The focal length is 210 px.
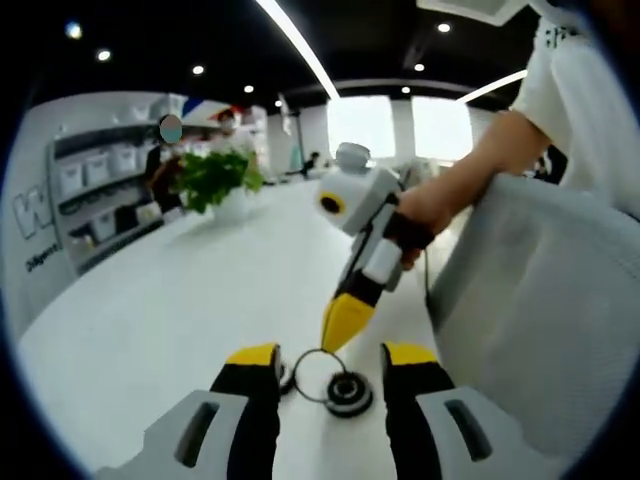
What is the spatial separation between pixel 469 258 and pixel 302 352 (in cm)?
22.5

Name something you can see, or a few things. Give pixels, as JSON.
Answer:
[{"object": "ring", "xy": [322, 374]}]

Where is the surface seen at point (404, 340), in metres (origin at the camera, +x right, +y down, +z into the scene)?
(0.087, 0.105, 0.209)

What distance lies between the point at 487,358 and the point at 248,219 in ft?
2.66

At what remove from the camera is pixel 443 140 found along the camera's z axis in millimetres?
4151

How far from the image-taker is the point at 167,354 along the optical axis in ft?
0.64

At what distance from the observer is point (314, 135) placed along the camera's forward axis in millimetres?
4731

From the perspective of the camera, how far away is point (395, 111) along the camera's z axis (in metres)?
4.23

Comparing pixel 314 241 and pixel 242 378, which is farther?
pixel 314 241

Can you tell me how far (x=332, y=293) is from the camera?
30.9 centimetres

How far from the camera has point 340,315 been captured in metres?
0.15

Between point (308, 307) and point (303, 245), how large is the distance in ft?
0.72

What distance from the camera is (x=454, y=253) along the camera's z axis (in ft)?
0.79

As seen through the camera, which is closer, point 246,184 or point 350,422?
point 350,422

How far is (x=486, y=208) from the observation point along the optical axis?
199mm

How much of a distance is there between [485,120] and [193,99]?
21.116 feet

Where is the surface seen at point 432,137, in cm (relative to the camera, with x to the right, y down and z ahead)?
(257.9, -263.3, 420.4)

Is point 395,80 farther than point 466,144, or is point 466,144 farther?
point 466,144
